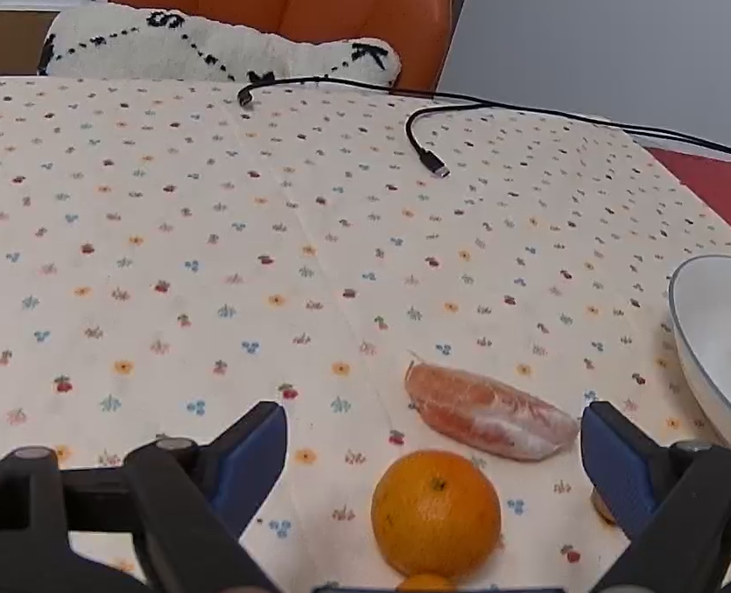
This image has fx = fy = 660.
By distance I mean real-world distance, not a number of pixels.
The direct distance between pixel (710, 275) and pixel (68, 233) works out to 35.7 centimetres.
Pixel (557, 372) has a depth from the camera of 30.2 centimetres.
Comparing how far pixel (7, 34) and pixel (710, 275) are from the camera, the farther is pixel (7, 34).
